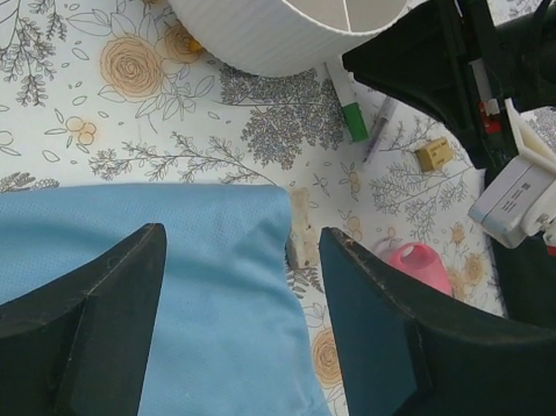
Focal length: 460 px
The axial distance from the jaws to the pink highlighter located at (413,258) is 3.6in.
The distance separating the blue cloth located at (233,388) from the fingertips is 5.7in.
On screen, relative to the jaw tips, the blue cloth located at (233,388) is lower.
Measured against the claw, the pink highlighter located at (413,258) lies right.
